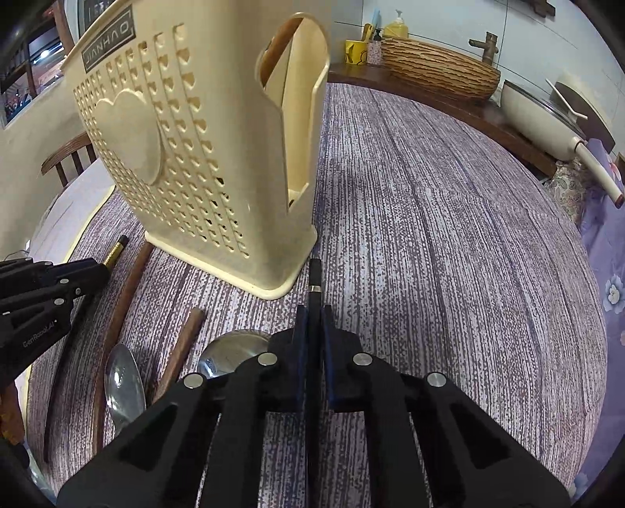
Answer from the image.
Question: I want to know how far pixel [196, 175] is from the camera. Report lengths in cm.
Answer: Around 7.5 cm.

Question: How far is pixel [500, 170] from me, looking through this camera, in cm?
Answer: About 25.0 cm from the camera.

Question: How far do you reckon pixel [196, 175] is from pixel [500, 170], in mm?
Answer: Best guess: 365 mm.

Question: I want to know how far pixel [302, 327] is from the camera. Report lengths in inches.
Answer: The depth is 3.8 in.

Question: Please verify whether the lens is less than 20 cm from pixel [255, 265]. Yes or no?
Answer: Yes

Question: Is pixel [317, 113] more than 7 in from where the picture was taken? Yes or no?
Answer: No

